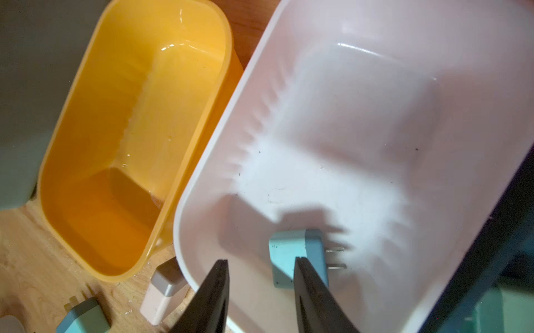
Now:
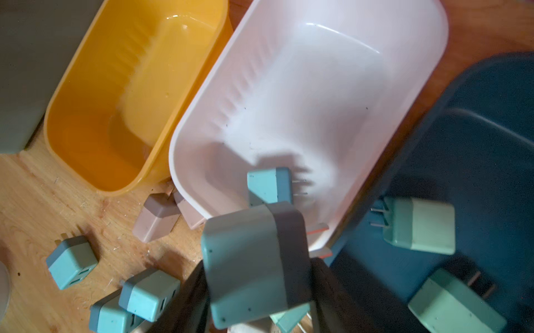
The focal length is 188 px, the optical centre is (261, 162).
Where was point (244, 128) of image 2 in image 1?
[260, 176]
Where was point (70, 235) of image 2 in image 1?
[80, 296]
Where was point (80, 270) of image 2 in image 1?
out of view
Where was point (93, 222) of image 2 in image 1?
[102, 282]
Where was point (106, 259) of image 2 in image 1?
[118, 324]
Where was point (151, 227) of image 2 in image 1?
[159, 308]
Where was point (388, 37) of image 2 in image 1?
[444, 57]
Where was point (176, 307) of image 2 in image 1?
on the gripper
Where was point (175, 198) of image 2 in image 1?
hidden
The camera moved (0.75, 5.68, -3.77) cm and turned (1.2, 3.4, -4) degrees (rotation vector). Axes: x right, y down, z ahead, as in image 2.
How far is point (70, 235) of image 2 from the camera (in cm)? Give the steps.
In image 1: (80, 296)
Lens distortion: small, but non-square pixels can throw off triangulation
Estimated depth ≈ 27.6 cm
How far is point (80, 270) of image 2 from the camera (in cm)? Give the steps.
In image 1: out of view, so can't triangulate
Estimated depth ≈ 23.8 cm
